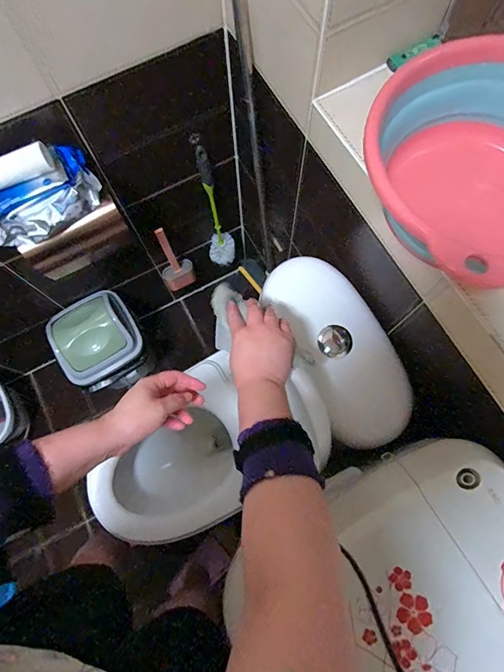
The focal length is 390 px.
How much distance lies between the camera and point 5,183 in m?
0.647

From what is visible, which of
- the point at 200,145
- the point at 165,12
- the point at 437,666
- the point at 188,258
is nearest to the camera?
the point at 437,666

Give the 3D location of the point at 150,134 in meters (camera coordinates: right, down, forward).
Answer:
(-0.202, -0.397, 0.769)

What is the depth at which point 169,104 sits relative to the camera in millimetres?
740

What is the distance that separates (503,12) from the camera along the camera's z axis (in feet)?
1.529

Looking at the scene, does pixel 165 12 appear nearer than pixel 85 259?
Yes

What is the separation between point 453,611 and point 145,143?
0.898 metres

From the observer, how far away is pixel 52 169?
0.652 meters

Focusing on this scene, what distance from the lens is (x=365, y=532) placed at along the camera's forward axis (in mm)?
483

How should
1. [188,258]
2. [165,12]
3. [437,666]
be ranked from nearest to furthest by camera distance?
[437,666] < [165,12] < [188,258]

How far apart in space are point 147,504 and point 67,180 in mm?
706

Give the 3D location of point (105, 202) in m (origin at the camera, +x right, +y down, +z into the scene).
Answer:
(-0.278, -0.253, 0.736)

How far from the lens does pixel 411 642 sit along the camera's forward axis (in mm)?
448

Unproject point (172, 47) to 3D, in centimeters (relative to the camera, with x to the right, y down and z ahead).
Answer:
(-13.3, -48.2, 65.4)

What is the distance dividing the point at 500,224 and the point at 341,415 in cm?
33.1

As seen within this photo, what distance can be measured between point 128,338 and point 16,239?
42.4 centimetres

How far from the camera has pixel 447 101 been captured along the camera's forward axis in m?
0.427

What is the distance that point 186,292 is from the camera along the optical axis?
4.691 feet

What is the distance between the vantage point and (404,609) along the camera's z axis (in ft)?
1.506

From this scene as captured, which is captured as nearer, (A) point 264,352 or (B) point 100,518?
(A) point 264,352

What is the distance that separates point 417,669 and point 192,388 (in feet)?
1.356

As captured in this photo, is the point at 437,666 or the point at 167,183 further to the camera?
the point at 167,183

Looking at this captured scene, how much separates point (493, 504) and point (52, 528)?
1224 mm
